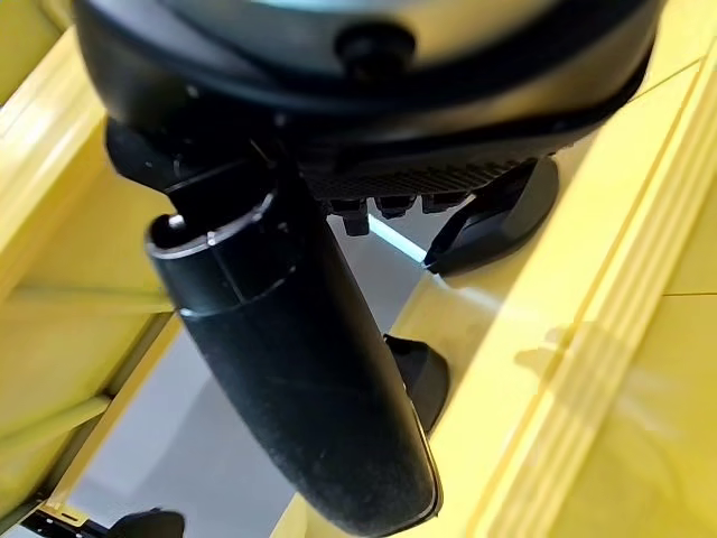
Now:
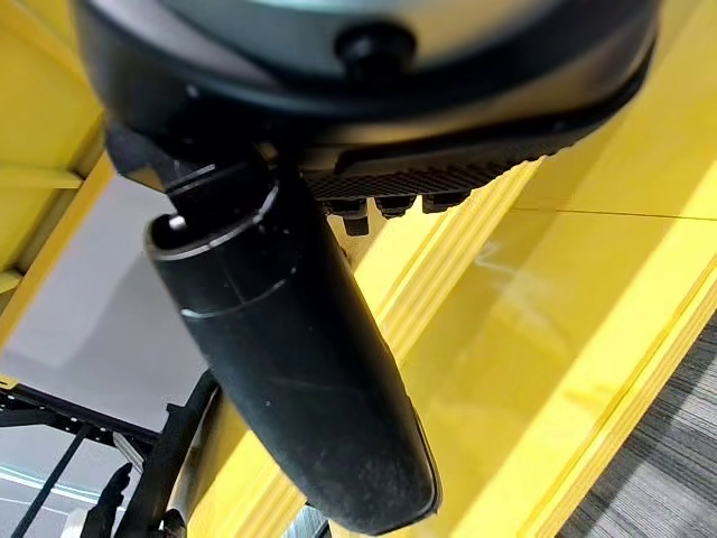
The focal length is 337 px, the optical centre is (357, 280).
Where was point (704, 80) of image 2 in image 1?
out of view
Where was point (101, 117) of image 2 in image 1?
hidden
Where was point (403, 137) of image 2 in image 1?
on the gripper
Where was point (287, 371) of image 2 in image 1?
on the gripper
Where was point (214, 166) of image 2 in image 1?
on the gripper
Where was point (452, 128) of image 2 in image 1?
on the gripper
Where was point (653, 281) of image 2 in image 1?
out of view
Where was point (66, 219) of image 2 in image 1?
[158, 341]
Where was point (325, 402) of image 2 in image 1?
on the gripper
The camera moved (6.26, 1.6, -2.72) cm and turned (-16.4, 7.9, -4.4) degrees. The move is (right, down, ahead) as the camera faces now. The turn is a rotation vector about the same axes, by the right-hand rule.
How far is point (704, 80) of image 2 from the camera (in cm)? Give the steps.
In image 1: out of view, so can't triangulate
Estimated depth: about 49.3 cm
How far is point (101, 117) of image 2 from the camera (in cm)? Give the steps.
In image 1: hidden, so can't triangulate
Estimated depth: about 55.3 cm
